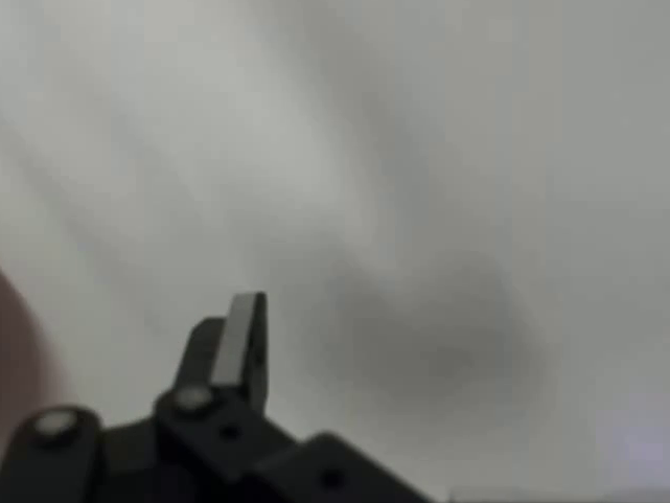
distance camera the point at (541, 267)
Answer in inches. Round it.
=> 9
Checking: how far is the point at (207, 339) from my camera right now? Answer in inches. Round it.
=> 6
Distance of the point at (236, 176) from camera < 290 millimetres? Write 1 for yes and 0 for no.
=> 1
